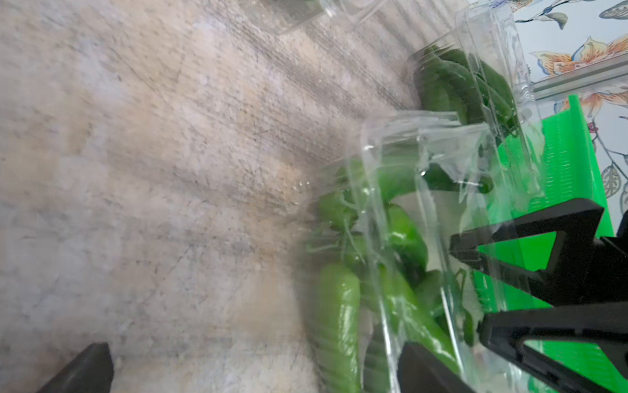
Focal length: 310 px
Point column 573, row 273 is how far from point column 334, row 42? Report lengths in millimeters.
I get 198 mm.
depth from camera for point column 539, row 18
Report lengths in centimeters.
Maybe 61.5 cm.
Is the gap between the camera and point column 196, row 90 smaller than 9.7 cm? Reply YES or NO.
NO
